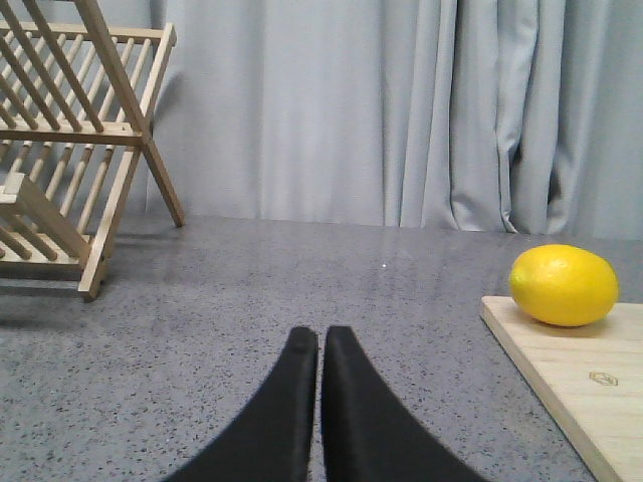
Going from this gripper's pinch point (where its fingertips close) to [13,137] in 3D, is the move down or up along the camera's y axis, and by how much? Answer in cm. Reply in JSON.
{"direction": "up", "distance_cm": 12.0}

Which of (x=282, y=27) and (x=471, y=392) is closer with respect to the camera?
(x=471, y=392)

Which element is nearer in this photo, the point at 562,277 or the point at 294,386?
the point at 294,386

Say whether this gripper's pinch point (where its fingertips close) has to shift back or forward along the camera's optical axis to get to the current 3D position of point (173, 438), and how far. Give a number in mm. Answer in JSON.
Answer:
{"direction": "forward", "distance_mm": 160}

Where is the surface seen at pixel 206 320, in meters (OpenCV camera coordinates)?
(-0.098, 0.085, 0.422)

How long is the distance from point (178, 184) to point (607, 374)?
624 millimetres

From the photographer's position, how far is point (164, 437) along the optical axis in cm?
27.7

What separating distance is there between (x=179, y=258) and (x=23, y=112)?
0.214 metres

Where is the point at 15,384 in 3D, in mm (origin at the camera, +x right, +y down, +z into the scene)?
(-196, 104, 319)

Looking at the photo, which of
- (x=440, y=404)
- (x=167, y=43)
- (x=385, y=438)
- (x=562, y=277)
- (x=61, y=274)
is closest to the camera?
(x=385, y=438)

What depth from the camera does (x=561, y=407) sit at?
0.979 ft

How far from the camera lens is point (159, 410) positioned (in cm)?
30.0

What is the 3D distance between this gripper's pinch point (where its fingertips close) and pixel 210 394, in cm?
22.8

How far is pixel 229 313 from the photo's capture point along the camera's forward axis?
0.438m

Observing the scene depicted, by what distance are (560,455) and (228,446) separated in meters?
0.273

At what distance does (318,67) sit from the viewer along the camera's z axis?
73.8 cm

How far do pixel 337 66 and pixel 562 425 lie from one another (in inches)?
22.16

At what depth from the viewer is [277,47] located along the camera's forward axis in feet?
2.483

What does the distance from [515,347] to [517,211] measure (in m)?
0.452

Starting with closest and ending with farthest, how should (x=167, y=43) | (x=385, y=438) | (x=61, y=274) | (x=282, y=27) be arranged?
(x=385, y=438)
(x=61, y=274)
(x=167, y=43)
(x=282, y=27)

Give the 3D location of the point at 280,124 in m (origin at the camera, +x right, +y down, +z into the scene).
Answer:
(-0.065, -0.151, 0.775)

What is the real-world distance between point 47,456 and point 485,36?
688 millimetres

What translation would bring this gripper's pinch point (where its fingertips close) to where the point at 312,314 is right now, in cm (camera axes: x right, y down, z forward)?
(-0.8, 5.2, 32.8)

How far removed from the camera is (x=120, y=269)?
0.533 metres

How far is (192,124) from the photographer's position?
2.444ft

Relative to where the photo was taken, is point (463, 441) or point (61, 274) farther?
point (61, 274)

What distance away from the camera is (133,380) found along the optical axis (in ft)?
1.081
